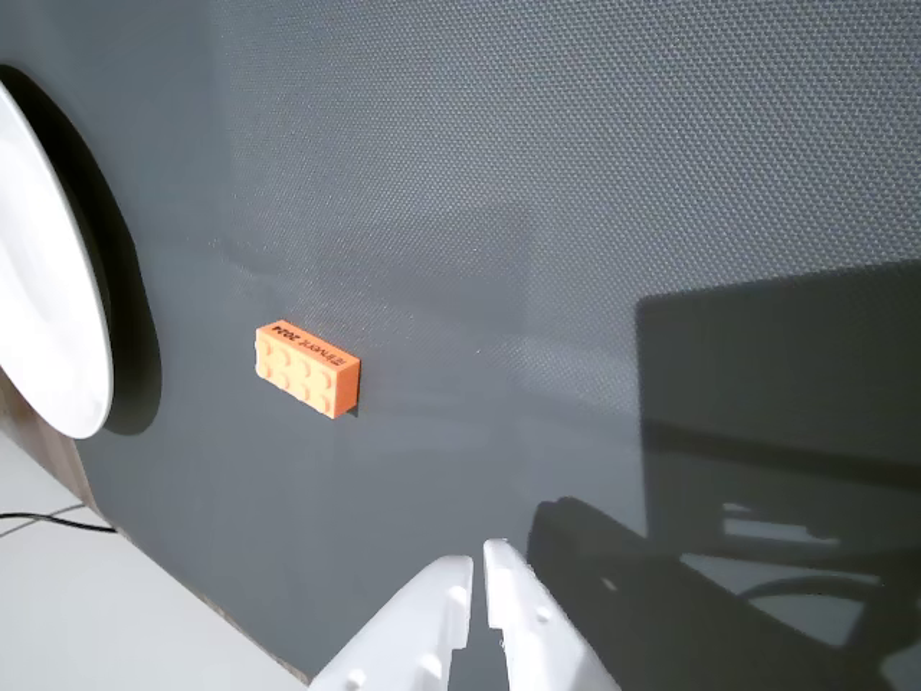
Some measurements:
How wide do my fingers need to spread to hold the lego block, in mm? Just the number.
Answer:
20
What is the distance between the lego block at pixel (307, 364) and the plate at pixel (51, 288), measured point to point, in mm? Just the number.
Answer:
193
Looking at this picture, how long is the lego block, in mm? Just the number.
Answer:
39
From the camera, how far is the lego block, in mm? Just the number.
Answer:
154
